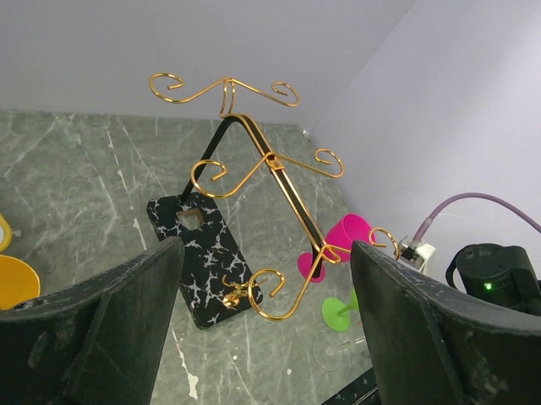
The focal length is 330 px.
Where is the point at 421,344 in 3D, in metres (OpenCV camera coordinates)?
(0.038, 0.036, 0.083)

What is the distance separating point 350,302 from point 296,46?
23.96 inches

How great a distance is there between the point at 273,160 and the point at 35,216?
40.0 cm

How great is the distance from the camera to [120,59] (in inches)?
25.01

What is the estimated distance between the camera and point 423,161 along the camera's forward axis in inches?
32.85

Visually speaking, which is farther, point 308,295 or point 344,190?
point 344,190

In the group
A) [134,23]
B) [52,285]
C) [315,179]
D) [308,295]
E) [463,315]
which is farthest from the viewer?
[315,179]

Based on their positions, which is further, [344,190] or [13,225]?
[344,190]

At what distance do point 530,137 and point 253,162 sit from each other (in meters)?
0.610

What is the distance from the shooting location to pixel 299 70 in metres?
0.864

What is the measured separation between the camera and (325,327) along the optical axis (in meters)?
0.680

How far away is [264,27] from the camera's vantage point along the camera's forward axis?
706 millimetres

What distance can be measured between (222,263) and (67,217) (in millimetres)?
279

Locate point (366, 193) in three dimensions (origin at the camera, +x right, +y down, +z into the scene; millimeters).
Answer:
(285, -33, 973)

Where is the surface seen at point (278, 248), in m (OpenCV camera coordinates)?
(0.020, 0.098, 0.744)

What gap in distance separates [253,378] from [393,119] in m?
0.715

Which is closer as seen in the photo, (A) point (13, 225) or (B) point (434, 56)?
(A) point (13, 225)

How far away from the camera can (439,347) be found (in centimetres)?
7.4

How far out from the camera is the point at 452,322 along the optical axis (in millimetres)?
71

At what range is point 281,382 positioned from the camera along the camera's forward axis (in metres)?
0.569

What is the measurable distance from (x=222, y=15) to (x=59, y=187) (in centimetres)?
44.5

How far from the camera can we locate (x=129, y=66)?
0.656 metres

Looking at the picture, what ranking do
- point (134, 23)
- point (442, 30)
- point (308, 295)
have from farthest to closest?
1. point (442, 30)
2. point (308, 295)
3. point (134, 23)
